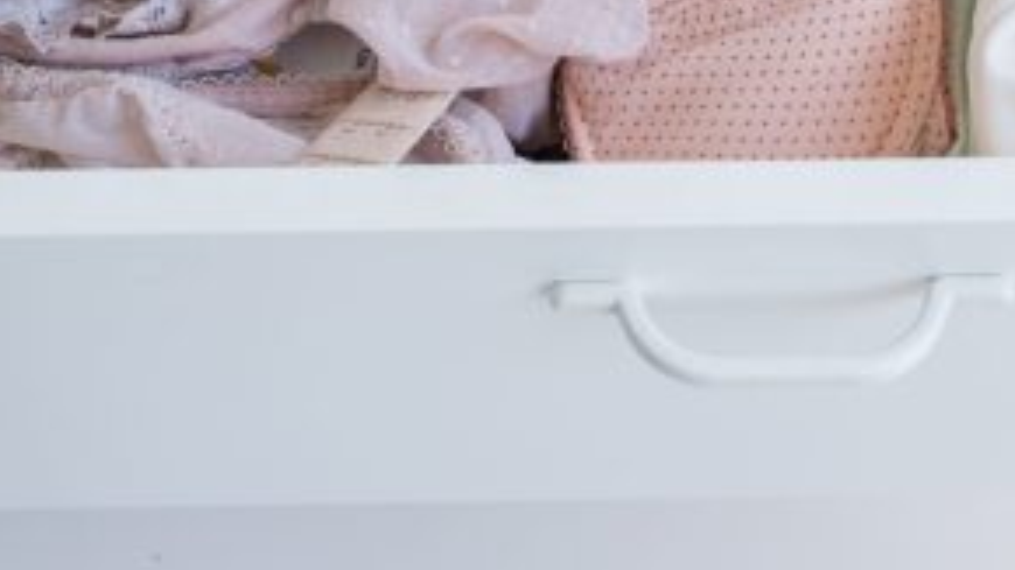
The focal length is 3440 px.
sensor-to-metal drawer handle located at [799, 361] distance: 1.14 m
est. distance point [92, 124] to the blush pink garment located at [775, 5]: 0.27 m
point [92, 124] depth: 1.29 m
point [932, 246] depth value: 1.12 m
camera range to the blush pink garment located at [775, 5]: 1.35 m
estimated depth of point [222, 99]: 1.34 m
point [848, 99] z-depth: 1.32 m
